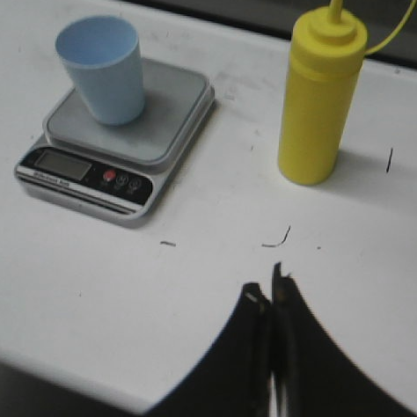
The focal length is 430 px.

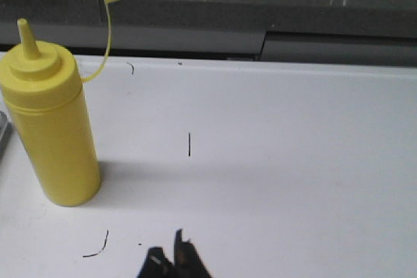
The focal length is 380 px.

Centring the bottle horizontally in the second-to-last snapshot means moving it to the left.
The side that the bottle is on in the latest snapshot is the left.
